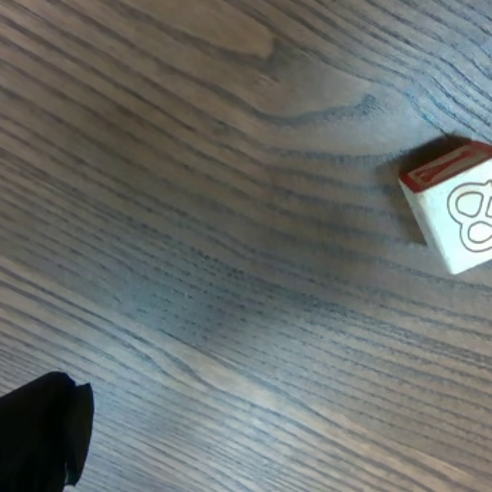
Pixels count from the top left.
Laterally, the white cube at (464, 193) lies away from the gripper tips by 5 cm right.
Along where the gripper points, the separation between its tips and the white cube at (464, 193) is 6 cm.
